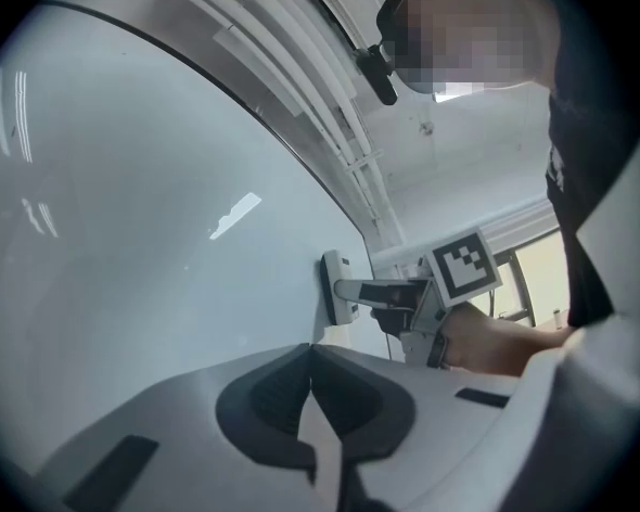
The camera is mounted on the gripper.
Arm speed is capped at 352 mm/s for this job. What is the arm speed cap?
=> 352 mm/s.
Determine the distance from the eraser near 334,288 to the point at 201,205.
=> 190 mm
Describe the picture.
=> A wide-angle view from a gripper shows a person in dark clothing using another gripper with a black-and-white square marker to hold an eraser against a large whiteboard.
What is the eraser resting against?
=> The whiteboard.
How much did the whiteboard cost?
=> Can't tell from the photo.
